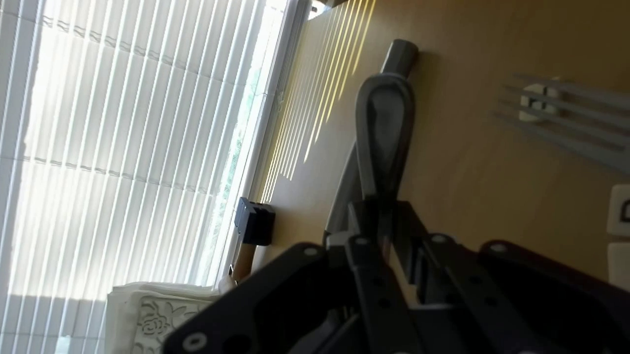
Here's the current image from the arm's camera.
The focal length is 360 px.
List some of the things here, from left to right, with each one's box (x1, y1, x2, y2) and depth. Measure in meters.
1. white window blind: [0, 0, 287, 354], 0.599 m
2. small black box: [234, 197, 275, 246], 0.517 m

